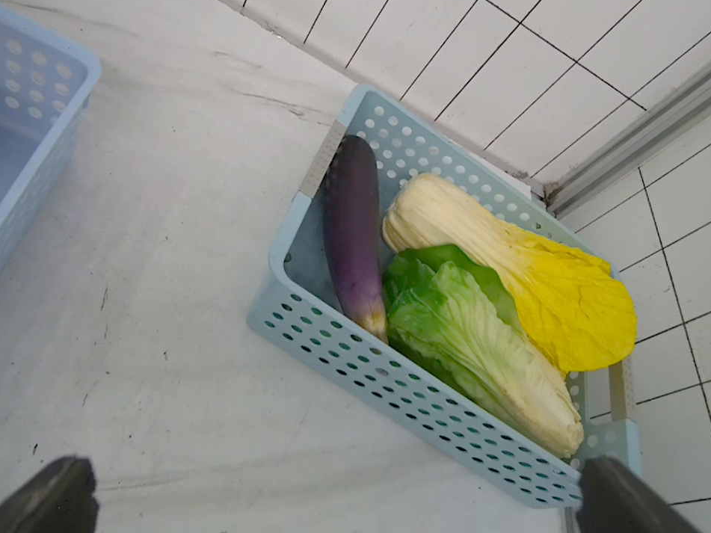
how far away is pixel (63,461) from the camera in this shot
9.1 centimeters

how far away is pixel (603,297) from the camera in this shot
40.3 centimeters

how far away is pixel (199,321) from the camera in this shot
34.7 centimeters

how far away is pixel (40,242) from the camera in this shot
31.5 centimeters

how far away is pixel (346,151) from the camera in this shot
42.3 centimeters

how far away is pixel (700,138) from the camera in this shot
52.8 centimeters

